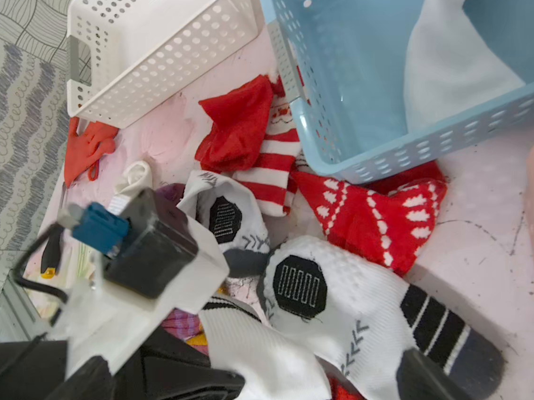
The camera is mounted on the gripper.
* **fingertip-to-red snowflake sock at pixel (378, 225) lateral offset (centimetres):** right: 10.4
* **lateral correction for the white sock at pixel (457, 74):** right
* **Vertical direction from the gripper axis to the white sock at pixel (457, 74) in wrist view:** up
